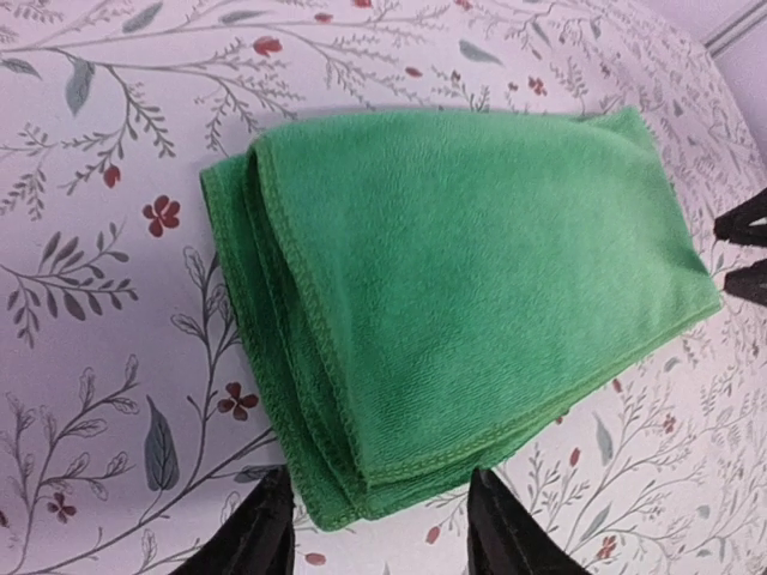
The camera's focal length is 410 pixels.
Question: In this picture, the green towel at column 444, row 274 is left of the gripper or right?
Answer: Right

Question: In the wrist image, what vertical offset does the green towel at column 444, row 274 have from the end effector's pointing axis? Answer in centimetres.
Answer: Up by 2.1cm

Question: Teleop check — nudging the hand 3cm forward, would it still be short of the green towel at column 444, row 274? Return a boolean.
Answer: True

